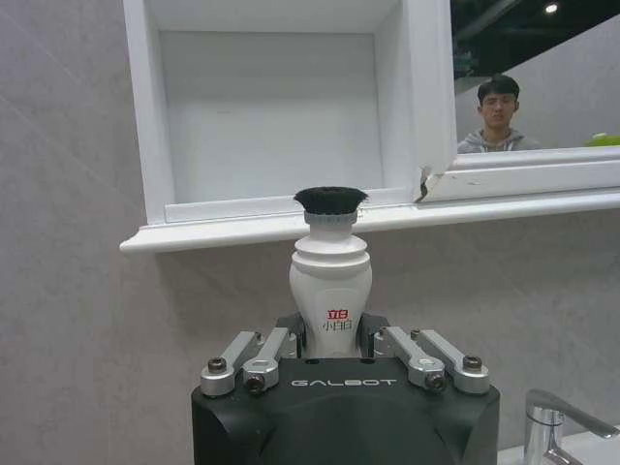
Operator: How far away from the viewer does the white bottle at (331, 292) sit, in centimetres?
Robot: 18.5 centimetres
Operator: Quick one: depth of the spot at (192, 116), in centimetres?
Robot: 45.2 centimetres
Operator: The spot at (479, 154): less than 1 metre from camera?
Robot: Yes
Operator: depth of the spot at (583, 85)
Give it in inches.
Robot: 18.7 inches
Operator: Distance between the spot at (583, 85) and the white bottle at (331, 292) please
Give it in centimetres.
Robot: 49.5 centimetres
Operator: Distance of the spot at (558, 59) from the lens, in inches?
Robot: 19.6 inches
